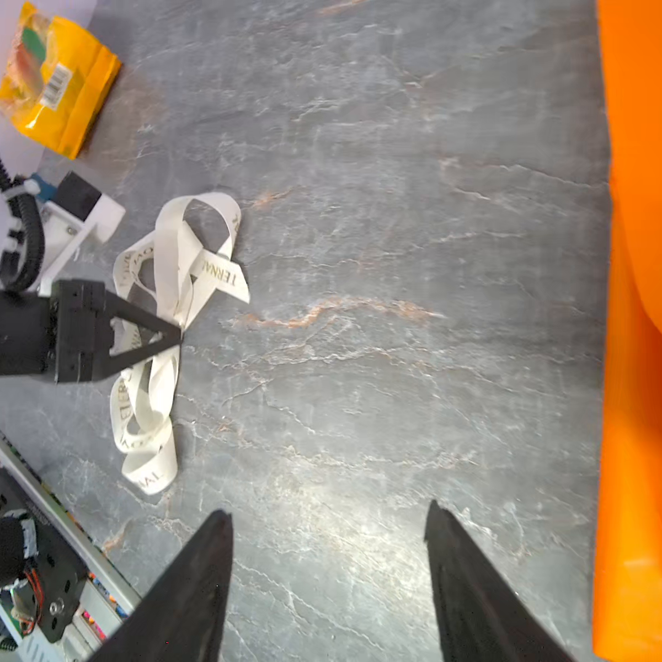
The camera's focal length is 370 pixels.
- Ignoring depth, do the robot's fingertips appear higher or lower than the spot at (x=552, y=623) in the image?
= higher
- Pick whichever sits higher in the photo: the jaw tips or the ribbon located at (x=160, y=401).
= the ribbon located at (x=160, y=401)
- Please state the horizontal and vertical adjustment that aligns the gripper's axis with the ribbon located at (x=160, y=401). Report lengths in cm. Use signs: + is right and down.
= (-15.3, 13.1)
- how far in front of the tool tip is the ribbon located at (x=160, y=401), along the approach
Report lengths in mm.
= 215
